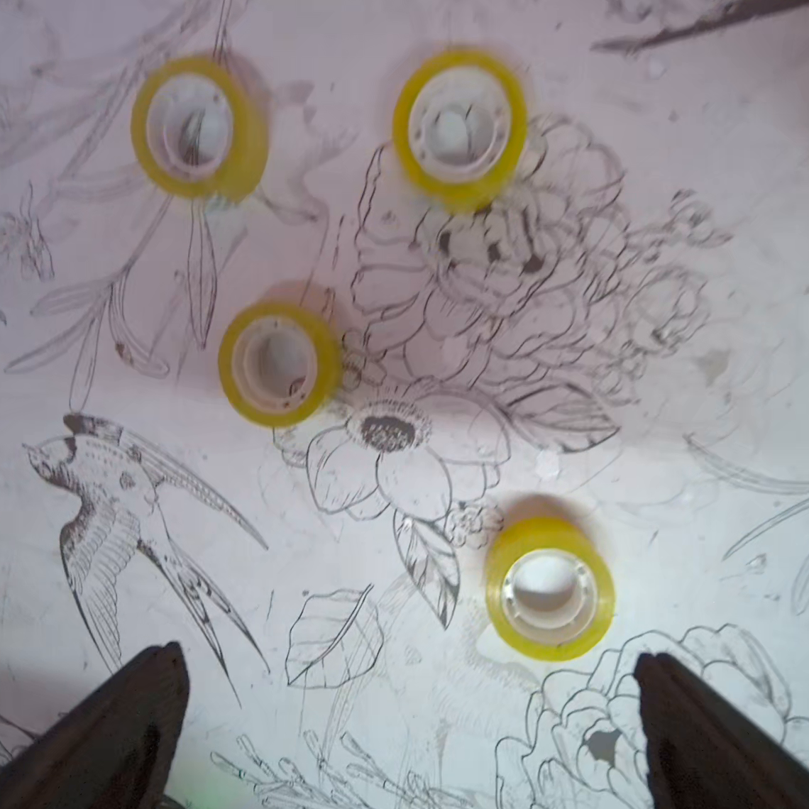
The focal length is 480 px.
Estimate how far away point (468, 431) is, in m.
0.20
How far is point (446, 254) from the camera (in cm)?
19.0
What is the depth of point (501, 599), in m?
0.18
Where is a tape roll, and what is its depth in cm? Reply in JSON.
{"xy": [548, 581], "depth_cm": 19.7}
